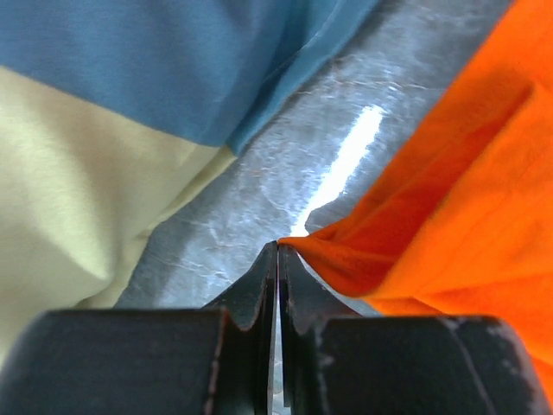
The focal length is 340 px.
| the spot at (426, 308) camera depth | 15 cm |
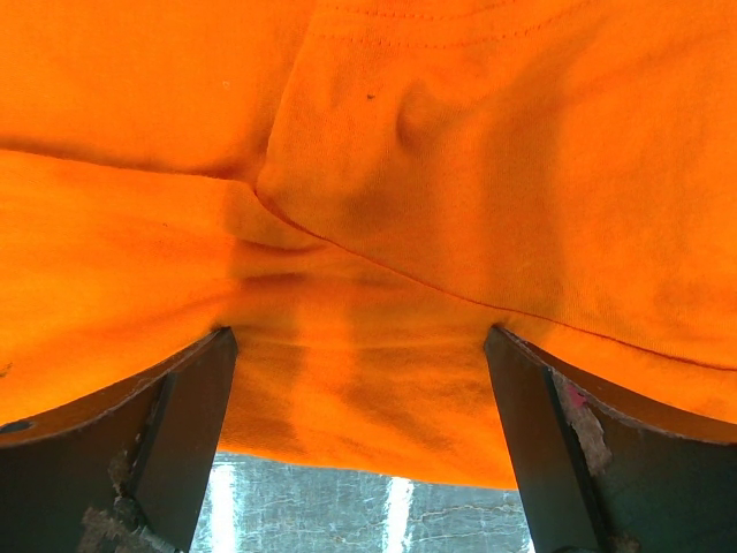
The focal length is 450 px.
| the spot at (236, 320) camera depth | 15 cm |
